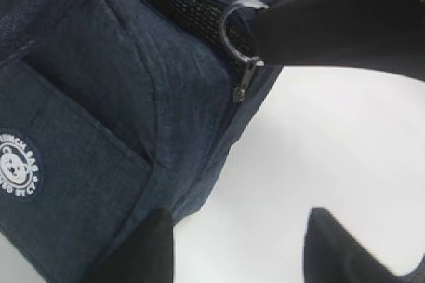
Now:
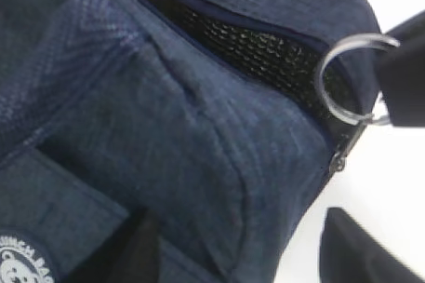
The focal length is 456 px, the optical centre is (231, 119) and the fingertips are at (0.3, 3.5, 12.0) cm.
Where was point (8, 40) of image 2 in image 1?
out of view
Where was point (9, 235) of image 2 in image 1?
[9, 134]
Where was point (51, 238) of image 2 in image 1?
[38, 136]
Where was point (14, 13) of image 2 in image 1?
out of view
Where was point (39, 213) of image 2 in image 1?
[30, 117]
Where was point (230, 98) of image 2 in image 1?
[150, 30]
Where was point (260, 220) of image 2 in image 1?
[165, 109]
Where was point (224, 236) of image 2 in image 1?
[149, 127]
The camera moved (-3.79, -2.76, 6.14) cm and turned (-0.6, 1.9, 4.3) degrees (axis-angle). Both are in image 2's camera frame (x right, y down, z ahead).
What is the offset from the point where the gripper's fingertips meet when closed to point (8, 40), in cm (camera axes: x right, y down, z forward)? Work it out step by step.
Same point in image 1: out of view, so can't triangulate
Estimated depth ≈ 12.0 cm
Right of the camera = (x - centre x) · depth / focal length = (8 - 231) · 12.0 / 456 = -5.9 cm
Down from the camera = (y - centre y) · depth / focal length = (40 - 119) · 12.0 / 456 = -2.1 cm
Offset = (right, down, depth) - fingertips = (-5.9, -2.1, 12.0) - (0.3, 3.5, 12.0) = (-6.2, -5.6, 0.0) cm
Is that point where the fingertips would close? no
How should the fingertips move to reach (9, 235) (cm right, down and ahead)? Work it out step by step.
Same point in image 1: (9, 134)
Lens distortion: small
Corrected for the turn = (9, 134) rotated by (0.6, -1.9, -4.3) degrees = (-8, 147)
Shift in y = 147 - 235 = -88 px
Pixels from centre = 147 - 119 = 28 px
Depth = (focal length · move down - pixels from centre · move ahead) / shift = (456 · (-2.76) - 28 · 6.14) / (-88) = (-1258.56 - 171.92) / (-88) = -1430.48 / (-88) = 16.3 cm
Right of the camera = (x - centre x) · depth / focal length = (9 - 231) · 16.3 / 456 = -7.9 cm
Down from the camera = (y - centre y) · depth / focal length = (235 - 119) · 16.3 / 456 = 4.1 cm
Offset = (right, down, depth) - fingertips = (-7.9, 4.1, 16.3) - (0.3, 3.5, 12.0) = (-8.2, 0.6, 4.3) cm
Is that point where the fingertips would close? no
